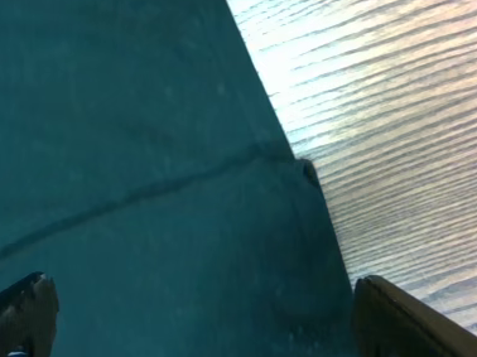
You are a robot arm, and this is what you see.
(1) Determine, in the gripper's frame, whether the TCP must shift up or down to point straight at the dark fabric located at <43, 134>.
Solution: Go down.
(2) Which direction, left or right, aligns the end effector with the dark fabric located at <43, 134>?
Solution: For the dark fabric located at <43, 134>, it's left.
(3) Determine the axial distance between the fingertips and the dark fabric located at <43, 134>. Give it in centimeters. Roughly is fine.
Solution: That'd be 18 cm.
